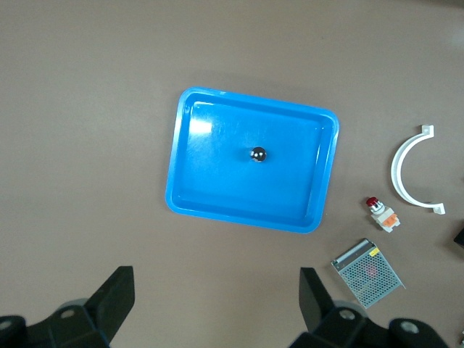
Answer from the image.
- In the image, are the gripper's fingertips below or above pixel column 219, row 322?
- Above
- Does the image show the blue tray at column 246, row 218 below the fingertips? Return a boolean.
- False
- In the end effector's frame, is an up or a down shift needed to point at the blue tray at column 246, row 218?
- Down
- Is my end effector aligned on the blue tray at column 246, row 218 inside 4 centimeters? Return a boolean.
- False
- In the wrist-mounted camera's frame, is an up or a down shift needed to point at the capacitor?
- Up
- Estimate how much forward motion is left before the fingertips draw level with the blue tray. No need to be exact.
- About 43 centimeters
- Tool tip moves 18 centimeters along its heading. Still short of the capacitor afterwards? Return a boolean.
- True
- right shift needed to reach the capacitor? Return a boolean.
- True
